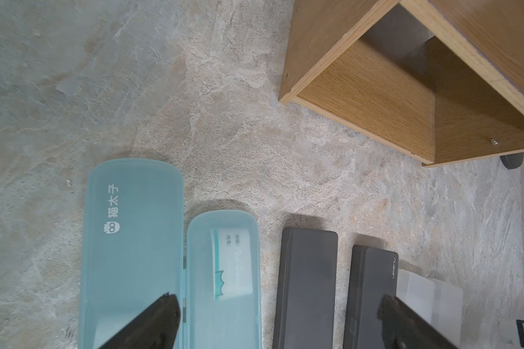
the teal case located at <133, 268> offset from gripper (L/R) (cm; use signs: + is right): -12.4
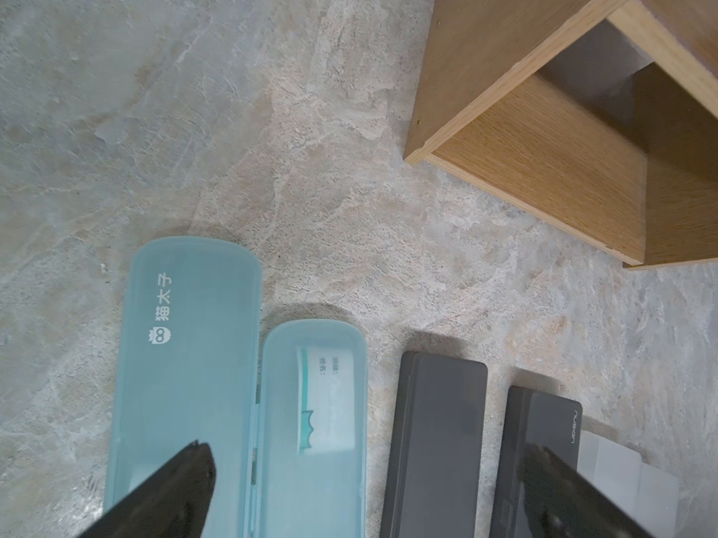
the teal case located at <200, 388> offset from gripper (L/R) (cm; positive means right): -9.9
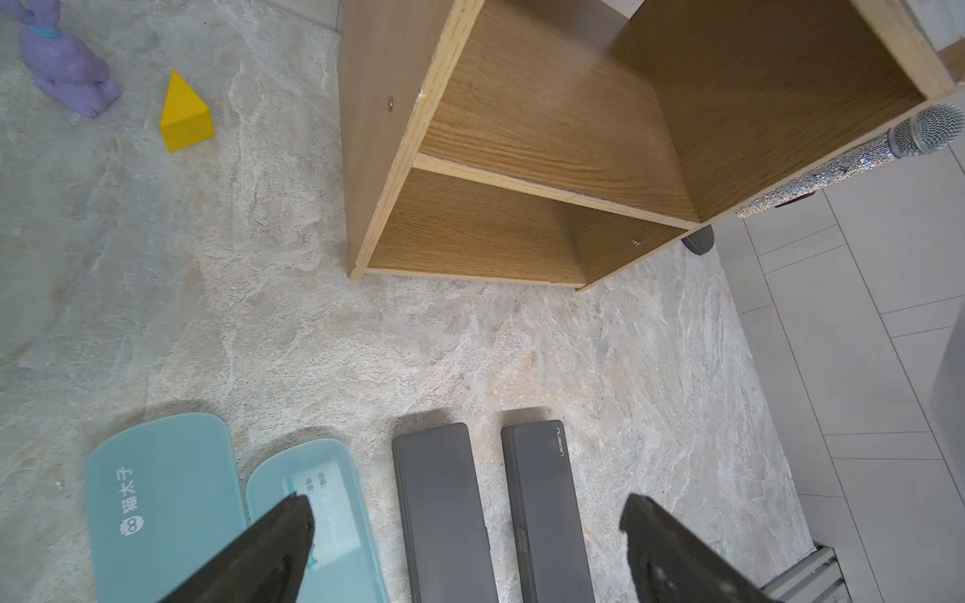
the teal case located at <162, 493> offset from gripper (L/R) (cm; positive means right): -19.5
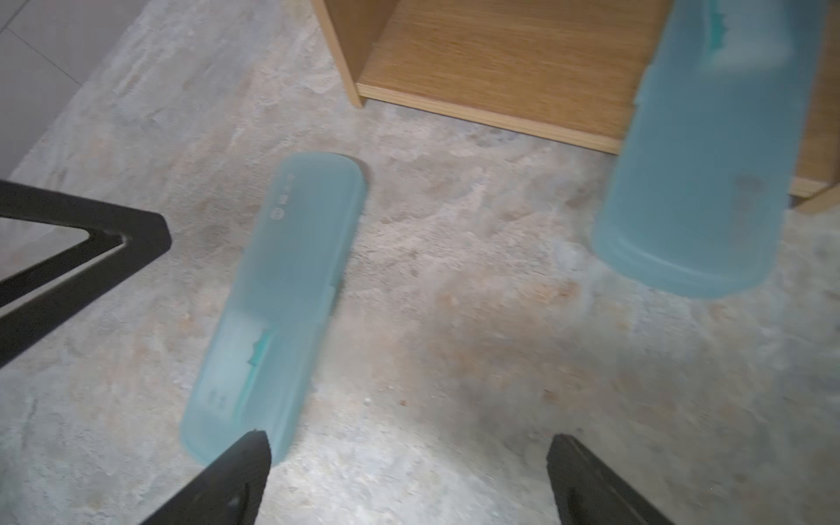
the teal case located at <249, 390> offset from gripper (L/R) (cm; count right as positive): -11.7
